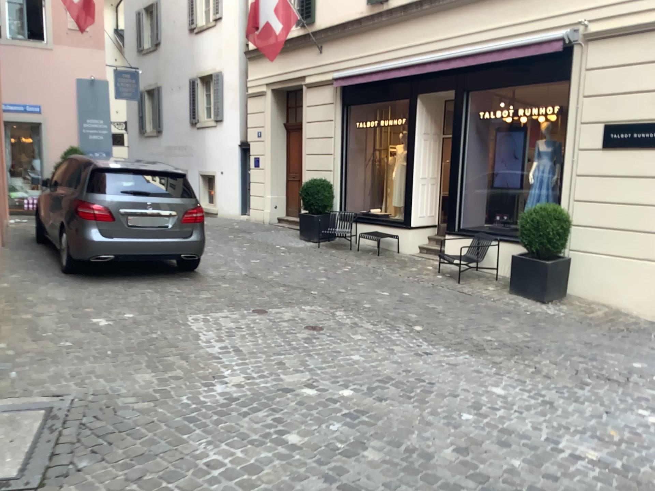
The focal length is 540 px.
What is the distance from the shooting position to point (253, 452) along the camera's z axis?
8.77 feet

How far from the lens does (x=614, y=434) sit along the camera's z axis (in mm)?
3318

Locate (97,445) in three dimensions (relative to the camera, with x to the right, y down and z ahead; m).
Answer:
(-1.10, 0.97, 2.64)

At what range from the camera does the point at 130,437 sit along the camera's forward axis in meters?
2.74

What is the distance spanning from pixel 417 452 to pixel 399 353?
1828 millimetres

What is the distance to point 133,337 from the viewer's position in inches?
175

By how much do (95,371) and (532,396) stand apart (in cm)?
305

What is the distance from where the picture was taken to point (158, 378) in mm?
3578

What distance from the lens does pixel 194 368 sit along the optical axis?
151 inches

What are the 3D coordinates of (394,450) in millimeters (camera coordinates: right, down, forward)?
(377, 1071, 2834)

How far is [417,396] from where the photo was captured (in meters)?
3.65

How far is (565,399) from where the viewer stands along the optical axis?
3.89 meters

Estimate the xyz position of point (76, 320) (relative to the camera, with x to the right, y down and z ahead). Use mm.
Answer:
(-2176, 656, 4797)

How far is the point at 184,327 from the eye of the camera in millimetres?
4855

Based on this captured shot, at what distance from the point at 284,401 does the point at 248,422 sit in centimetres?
38
